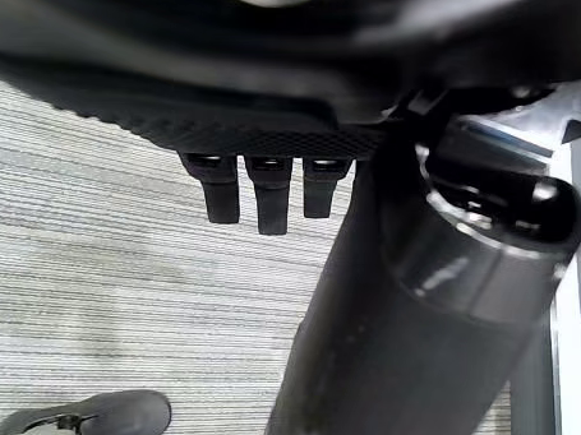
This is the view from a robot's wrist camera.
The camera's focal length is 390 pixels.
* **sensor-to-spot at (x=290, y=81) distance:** 5.4 cm
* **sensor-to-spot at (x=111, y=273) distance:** 55.4 cm
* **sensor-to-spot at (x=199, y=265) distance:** 60.1 cm
